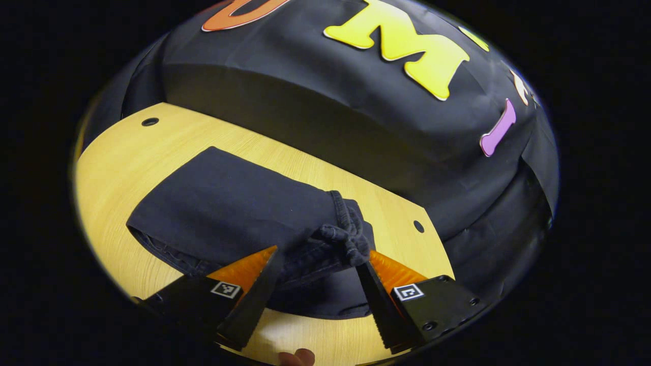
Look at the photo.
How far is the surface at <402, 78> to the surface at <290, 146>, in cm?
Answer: 34.8 cm
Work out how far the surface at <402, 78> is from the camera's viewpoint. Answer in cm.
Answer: 25.4 cm
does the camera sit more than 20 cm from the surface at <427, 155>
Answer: yes
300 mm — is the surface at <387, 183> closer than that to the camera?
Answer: no
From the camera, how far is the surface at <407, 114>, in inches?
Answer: 12.5 in
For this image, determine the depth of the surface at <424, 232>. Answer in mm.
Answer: 452 mm
